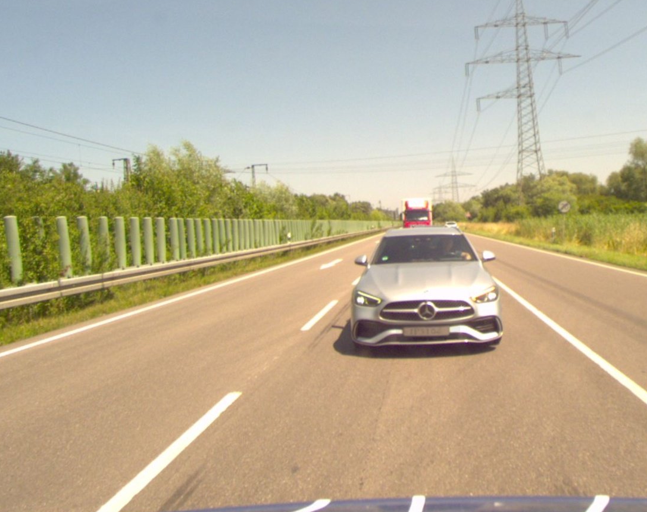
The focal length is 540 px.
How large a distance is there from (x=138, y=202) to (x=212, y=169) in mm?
9683

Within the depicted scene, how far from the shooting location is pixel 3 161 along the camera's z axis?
5897cm

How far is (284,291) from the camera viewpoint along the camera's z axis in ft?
46.6

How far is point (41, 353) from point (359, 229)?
51.4 m

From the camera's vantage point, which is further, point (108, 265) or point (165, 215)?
point (165, 215)

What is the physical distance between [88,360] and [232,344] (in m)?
1.81

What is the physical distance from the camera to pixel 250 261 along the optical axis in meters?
24.1

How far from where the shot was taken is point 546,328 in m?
7.72

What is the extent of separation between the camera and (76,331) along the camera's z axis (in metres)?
10.6

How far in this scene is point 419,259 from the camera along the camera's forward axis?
378 inches

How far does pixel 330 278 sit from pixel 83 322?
292 inches

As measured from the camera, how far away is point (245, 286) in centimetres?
1621

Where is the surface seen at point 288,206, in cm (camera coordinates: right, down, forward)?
(-224, -381, 4197)

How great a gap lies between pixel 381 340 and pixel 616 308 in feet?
17.9

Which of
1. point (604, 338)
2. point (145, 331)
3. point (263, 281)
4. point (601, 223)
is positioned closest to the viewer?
point (604, 338)

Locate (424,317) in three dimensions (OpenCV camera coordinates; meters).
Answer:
(1.12, 0.66, 5.79)

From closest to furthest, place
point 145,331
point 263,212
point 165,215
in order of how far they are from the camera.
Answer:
point 145,331 < point 165,215 < point 263,212

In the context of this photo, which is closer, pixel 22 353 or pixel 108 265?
pixel 22 353

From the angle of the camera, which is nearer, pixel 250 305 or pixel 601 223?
pixel 250 305

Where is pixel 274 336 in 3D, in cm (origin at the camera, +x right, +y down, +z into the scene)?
(-66, 120, 861)

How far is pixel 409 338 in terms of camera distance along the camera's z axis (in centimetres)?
618

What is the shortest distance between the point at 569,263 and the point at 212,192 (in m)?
17.3

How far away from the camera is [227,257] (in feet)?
63.4
